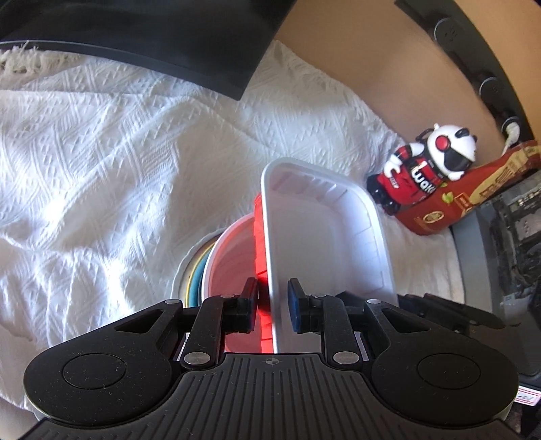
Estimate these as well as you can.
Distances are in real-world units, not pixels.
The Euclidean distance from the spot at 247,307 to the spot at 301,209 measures 9.9cm.
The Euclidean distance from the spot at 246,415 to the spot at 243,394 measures 0.6cm.
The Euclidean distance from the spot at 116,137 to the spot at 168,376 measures 27.7cm.
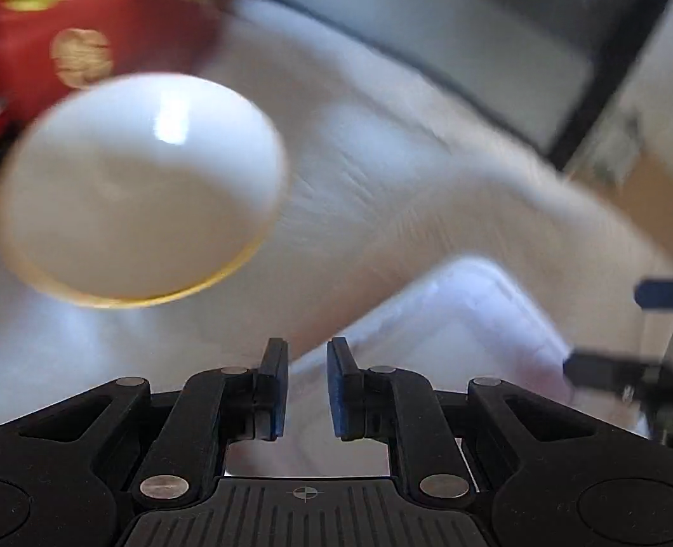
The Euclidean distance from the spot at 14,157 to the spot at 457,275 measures 25.7cm.
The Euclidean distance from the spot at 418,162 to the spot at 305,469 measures 21.5cm.
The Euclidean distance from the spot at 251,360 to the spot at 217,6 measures 31.4cm.
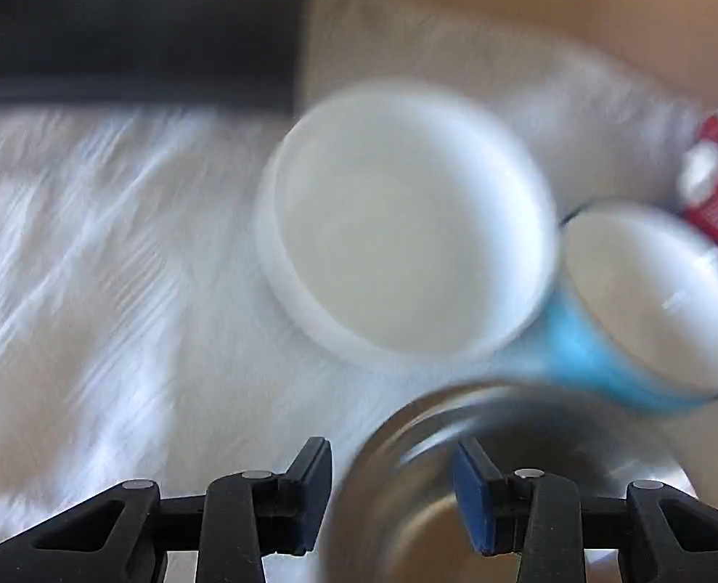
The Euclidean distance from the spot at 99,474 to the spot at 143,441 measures 2.7cm.
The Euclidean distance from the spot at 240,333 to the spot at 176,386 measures 4.4cm.
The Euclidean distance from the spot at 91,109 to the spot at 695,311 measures 40.3cm.
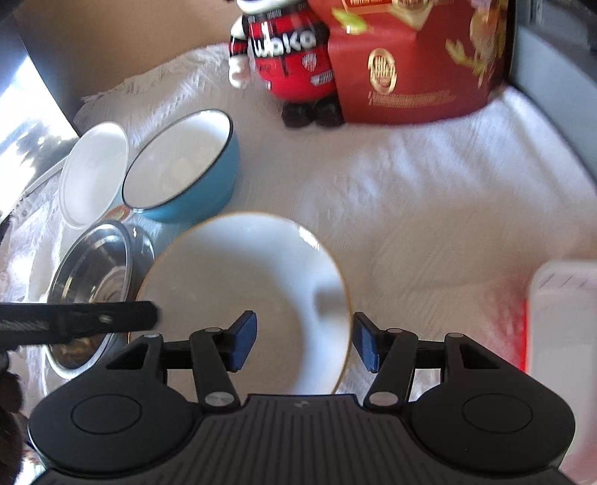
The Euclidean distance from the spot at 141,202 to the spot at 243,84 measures 17.1cm.
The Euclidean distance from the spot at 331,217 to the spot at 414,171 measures 9.6cm.
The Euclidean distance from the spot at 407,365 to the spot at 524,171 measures 25.8cm.
